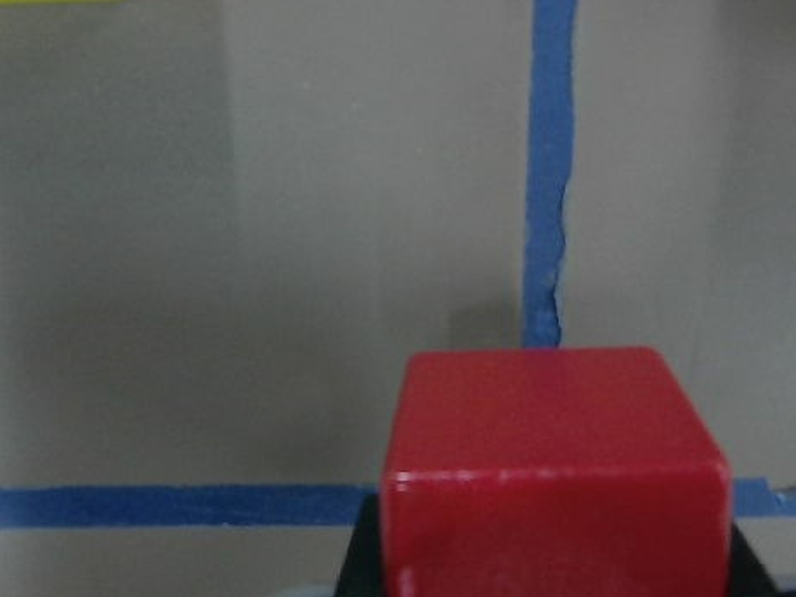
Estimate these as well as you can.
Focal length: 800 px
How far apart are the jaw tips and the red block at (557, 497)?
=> Roughly 4.9 cm.
